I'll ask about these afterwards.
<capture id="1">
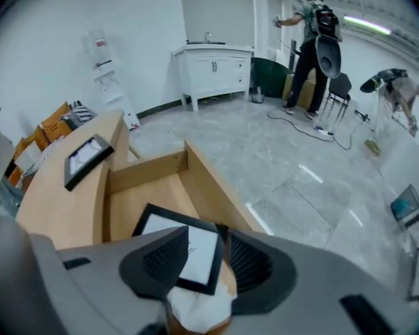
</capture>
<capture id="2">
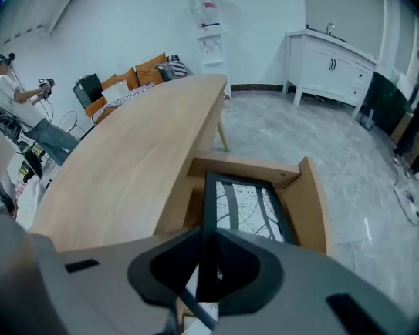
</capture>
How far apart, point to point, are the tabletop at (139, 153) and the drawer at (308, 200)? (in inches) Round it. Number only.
10
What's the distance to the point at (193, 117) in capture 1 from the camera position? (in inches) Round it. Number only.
50
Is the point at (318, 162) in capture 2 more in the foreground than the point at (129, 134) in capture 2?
No
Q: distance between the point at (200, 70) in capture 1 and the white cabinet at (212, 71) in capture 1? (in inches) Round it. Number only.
6
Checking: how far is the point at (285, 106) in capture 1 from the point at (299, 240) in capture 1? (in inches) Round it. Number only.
66
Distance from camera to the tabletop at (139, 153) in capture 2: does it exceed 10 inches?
No
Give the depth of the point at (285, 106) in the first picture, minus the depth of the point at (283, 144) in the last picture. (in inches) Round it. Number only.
27
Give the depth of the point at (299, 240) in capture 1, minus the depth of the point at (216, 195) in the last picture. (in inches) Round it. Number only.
10
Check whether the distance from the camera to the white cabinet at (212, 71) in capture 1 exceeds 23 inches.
Yes
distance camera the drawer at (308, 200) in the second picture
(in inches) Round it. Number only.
5
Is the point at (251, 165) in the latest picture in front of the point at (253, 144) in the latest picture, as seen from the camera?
Yes
